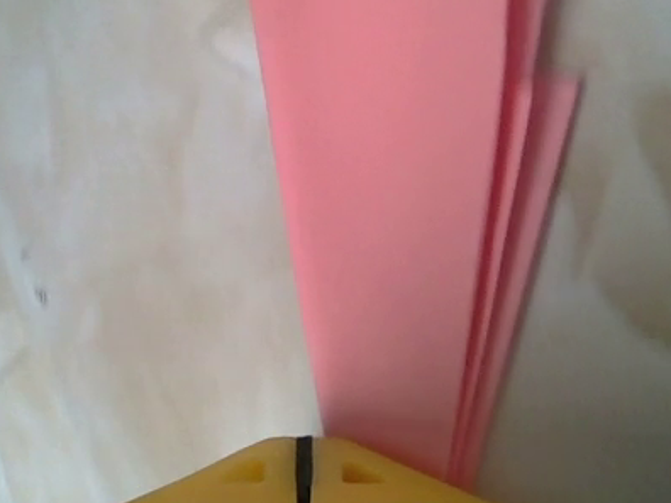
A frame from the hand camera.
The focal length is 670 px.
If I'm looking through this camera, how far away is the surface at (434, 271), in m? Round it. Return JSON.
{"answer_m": 0.08}
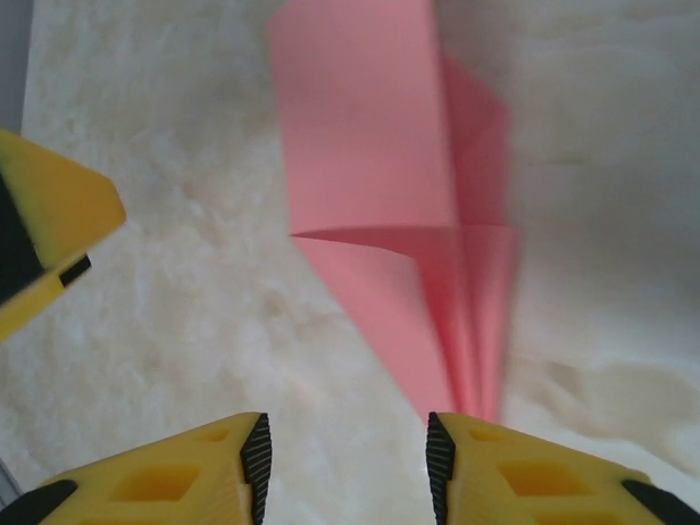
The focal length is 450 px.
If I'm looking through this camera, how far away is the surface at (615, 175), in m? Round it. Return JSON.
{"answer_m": 0.14}
